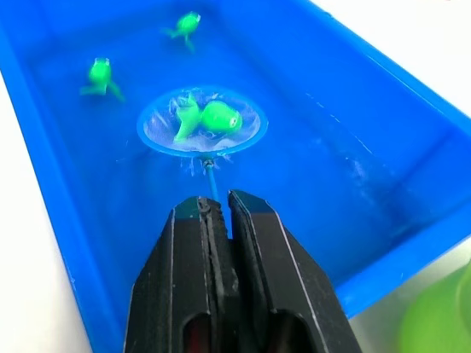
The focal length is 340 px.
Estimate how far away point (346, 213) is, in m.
0.20
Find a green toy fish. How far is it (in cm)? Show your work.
Pixel: (100, 71)
Endpoints: (102, 94), (108, 59)
Span in the image = √((108 − 102)² + (94 − 59)²) = 36 px
Actual span ≈ 2.8 cm
Distance = focal length × actual span ÷ span in the image = 340 × 2.8 ÷ 36 = 26.4 cm
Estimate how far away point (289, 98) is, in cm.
25.2
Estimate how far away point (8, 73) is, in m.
0.19
